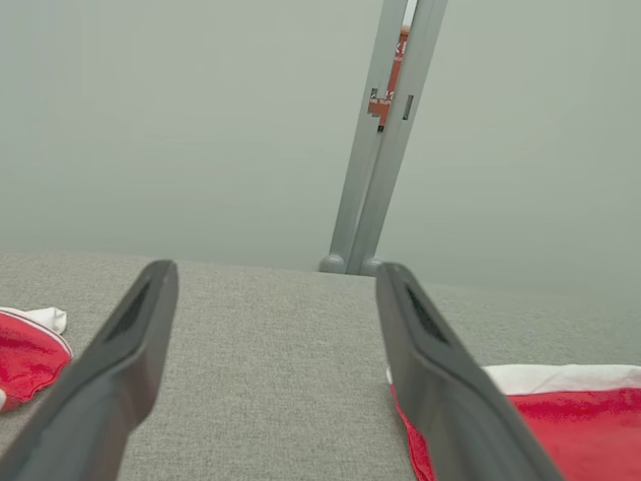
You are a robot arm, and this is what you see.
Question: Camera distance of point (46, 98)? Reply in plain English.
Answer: Looks like 61.5 cm.

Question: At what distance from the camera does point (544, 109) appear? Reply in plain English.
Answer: Around 74.3 cm.

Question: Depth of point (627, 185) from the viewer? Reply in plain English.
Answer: Looks like 82.2 cm.

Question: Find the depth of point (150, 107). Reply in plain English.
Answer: That's 64.6 cm.

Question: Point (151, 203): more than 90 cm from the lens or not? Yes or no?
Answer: No.

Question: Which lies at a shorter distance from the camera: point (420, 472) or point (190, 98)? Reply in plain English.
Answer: Point (420, 472) is closest.

